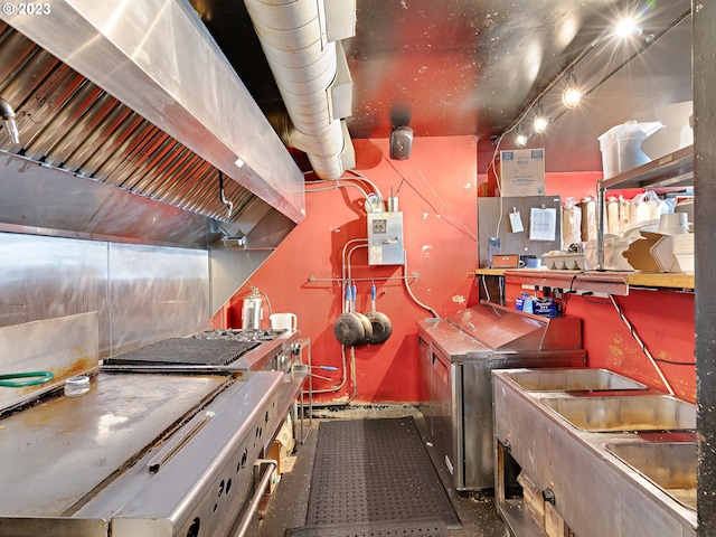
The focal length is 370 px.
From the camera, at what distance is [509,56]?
2211mm

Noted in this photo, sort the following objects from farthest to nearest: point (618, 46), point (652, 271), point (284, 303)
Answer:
point (284, 303) → point (618, 46) → point (652, 271)

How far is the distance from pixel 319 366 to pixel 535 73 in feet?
9.53

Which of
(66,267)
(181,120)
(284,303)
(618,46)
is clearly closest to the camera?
(181,120)

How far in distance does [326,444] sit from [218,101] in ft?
8.55

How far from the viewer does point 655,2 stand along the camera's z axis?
1.71 meters

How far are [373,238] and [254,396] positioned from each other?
216 cm

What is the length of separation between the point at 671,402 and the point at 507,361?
0.81m

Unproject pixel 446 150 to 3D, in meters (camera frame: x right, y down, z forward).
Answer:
(0.85, -1.13, 3.54)

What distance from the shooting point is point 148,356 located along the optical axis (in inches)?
73.2

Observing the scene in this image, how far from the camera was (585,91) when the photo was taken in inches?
103

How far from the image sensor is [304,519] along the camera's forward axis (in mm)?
2098

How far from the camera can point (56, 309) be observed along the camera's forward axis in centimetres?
158

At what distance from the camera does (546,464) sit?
4.82 feet

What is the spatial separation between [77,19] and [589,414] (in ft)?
6.91

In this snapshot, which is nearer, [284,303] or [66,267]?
[66,267]

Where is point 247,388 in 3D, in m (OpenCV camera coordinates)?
(-0.44, 0.48, 1.47)

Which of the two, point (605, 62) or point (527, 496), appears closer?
point (527, 496)

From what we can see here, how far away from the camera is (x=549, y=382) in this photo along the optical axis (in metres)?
2.05

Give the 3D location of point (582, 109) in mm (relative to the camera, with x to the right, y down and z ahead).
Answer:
(1795, -1276, 2951)

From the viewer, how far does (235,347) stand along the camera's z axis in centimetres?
212

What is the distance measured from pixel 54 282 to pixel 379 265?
2449 mm

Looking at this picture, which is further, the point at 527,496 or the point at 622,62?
the point at 622,62
